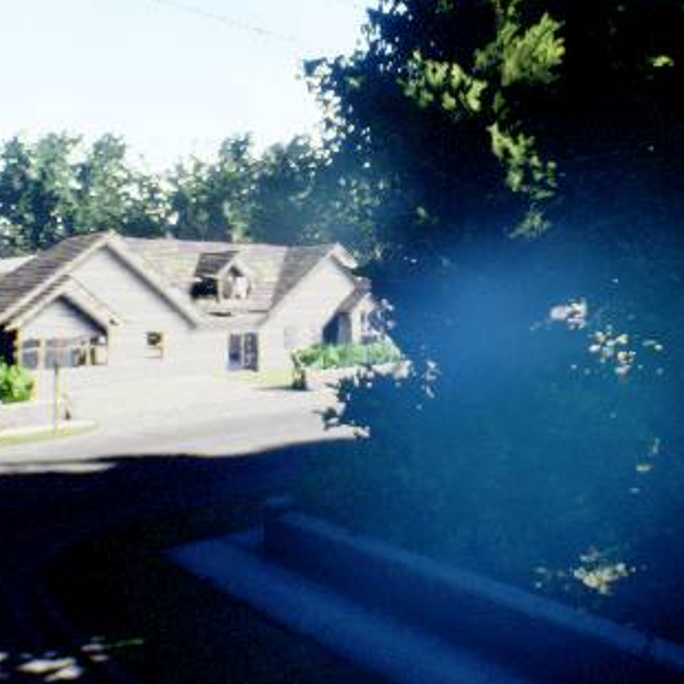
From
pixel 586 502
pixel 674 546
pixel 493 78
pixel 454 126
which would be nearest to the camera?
pixel 674 546

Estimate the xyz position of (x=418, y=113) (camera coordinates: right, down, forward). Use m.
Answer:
(1.10, -3.25, 9.54)

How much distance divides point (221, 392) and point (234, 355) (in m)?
20.3

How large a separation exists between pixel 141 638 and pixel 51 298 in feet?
88.2

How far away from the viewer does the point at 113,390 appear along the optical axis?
34.4 meters

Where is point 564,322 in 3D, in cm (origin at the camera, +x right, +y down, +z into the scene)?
(346, -35, 1071)

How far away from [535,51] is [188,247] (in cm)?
3704

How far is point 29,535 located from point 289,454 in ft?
24.9

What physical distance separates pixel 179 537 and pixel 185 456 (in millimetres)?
7000

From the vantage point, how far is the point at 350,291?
47.6 m

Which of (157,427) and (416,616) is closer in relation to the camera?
(416,616)

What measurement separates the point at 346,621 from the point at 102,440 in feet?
48.0

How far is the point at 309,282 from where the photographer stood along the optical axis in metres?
45.2

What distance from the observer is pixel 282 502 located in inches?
477

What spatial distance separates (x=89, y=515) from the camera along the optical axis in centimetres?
1504

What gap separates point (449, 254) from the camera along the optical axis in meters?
9.96

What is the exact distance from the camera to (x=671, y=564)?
7.48 meters

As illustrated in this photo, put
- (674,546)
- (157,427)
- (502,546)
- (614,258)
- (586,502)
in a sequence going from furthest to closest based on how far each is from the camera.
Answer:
(157,427) > (586,502) > (614,258) > (502,546) > (674,546)

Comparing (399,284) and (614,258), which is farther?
(614,258)

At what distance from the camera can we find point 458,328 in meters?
10.4

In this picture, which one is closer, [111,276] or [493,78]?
[493,78]

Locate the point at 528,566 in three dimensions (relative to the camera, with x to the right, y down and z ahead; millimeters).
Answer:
(3051, 3532, 11671)

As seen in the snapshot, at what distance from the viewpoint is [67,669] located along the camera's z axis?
914 centimetres
